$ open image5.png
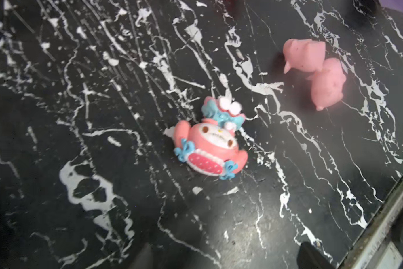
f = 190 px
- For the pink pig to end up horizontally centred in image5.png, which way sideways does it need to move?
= left
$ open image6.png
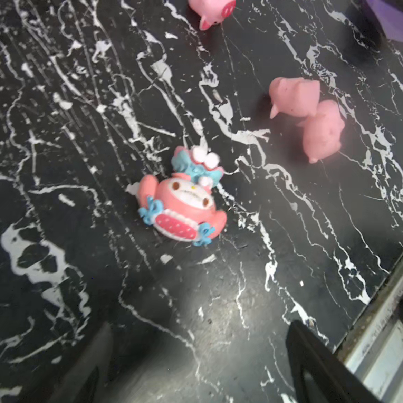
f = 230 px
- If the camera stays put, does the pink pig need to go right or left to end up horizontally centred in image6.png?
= left
